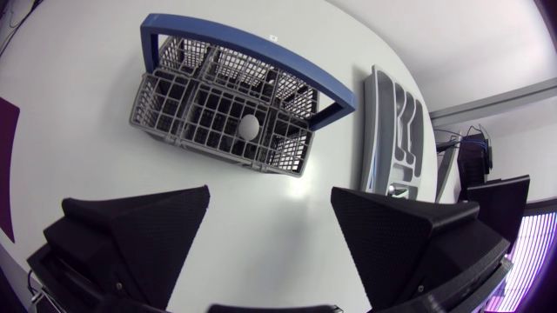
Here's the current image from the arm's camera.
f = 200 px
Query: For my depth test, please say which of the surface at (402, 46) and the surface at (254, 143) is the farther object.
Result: The surface at (402, 46) lies farther out.
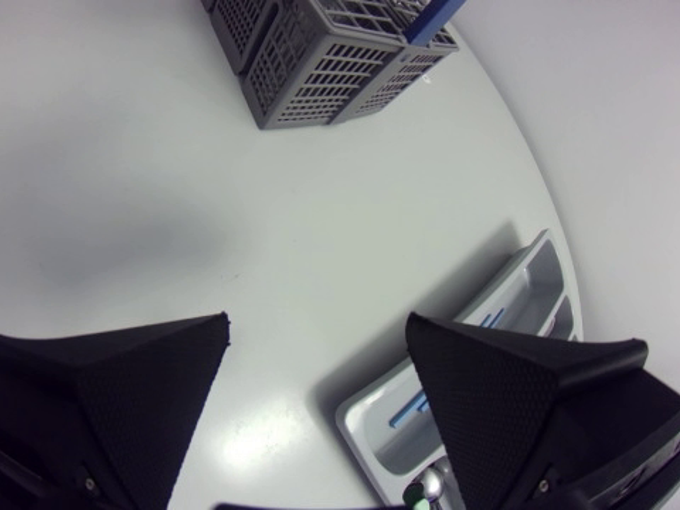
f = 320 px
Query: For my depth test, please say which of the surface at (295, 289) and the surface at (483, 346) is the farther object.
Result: The surface at (295, 289) lies farther out.
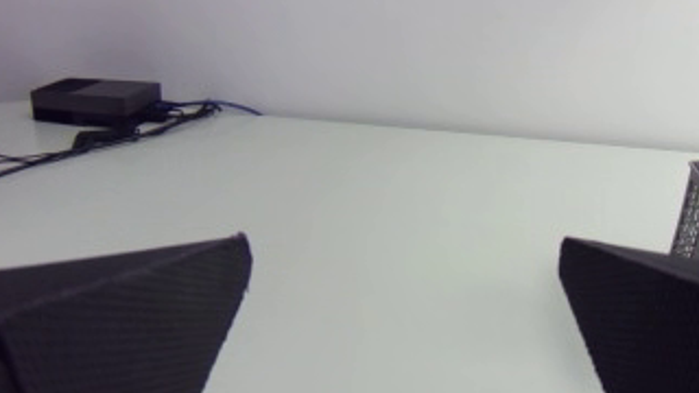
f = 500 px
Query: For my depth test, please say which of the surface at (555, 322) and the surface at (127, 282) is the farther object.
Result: The surface at (555, 322) lies farther out.
